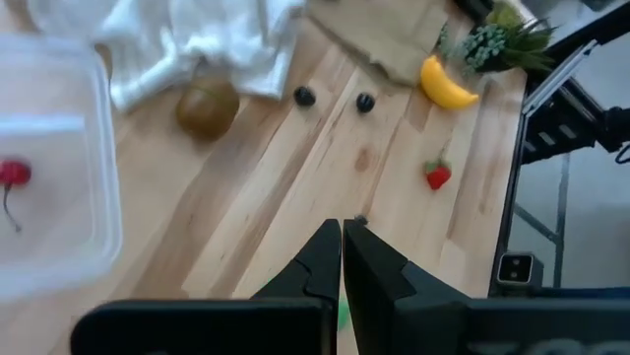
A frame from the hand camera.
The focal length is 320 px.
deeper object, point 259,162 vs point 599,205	Point 599,205.
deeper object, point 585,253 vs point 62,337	Point 585,253.
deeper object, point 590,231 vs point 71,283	Point 590,231.
